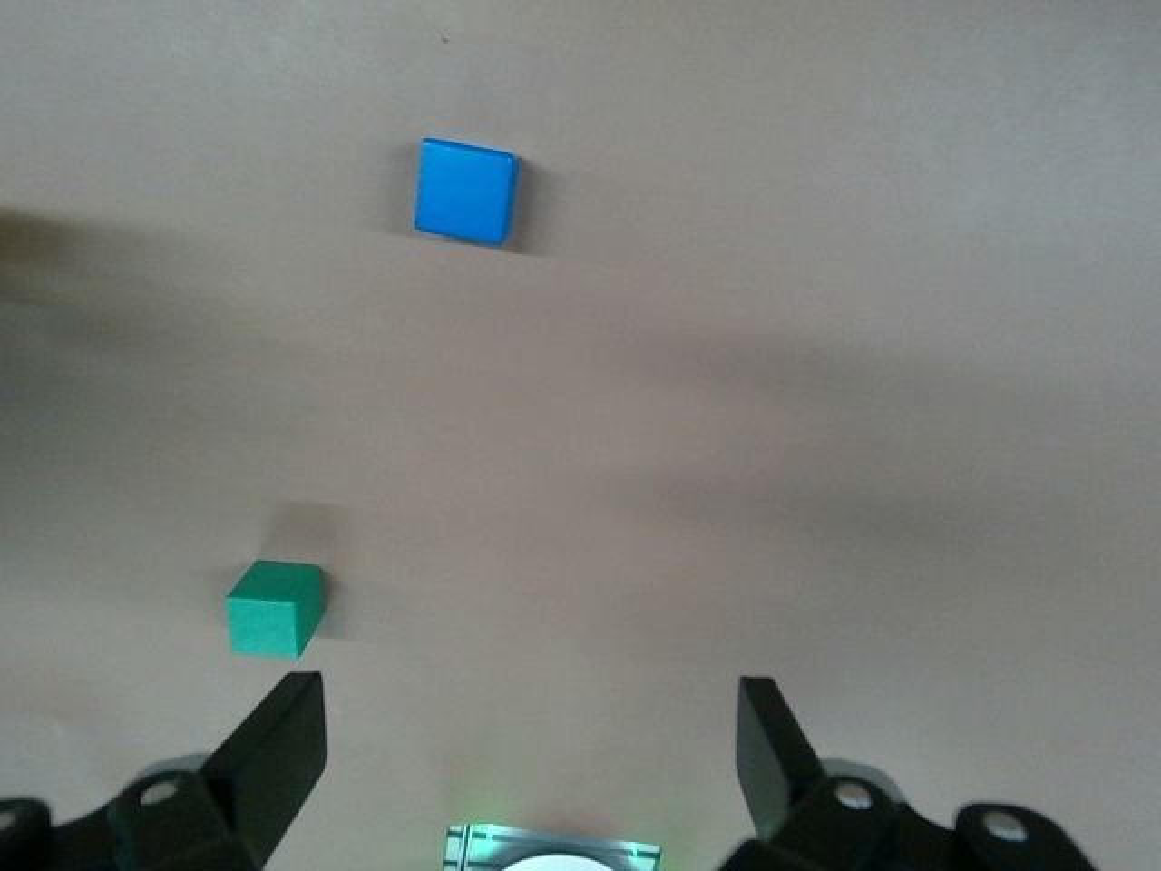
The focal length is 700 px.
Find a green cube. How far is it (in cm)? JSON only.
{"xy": [276, 599], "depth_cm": 49.1}
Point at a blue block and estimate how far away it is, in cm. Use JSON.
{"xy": [465, 198], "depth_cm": 39.0}
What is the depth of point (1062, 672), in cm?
57.5
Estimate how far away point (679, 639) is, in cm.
56.0
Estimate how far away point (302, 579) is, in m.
0.52
